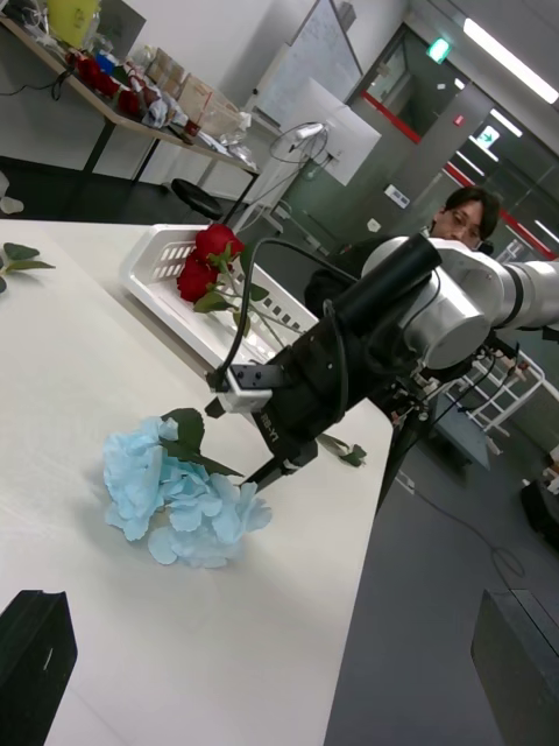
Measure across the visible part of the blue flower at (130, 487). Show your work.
Physical size ≈ 10.4 cm
Edges: (122, 529), (145, 421)
Apparent size = √((145 - 122)² + (529 - 421)²) = 110 px
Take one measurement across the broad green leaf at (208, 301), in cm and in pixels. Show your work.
Physical size ≈ 5.8 cm
Edges: (195, 304), (226, 299)
Apparent size = √((226 - 195)² + (304 - 299)²) = 31 px
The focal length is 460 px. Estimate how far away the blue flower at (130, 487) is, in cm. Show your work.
Depth = focal length × physical size / apparent size = 460 × 10.4 / 110 = 43.5 cm
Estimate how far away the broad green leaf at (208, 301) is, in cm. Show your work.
Depth = focal length × physical size / apparent size = 460 × 5.8 / 31 = 86.1 cm
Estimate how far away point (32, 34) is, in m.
1.789
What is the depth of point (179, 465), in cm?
44.0
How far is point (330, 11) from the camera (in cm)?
343.7
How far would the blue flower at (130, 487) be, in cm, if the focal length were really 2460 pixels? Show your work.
Depth = focal length × physical size / apparent size = 2460 × 10.4 / 110 = 232.6 cm
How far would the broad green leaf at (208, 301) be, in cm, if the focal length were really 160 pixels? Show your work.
Depth = focal length × physical size / apparent size = 160 × 5.8 / 31 = 29.9 cm
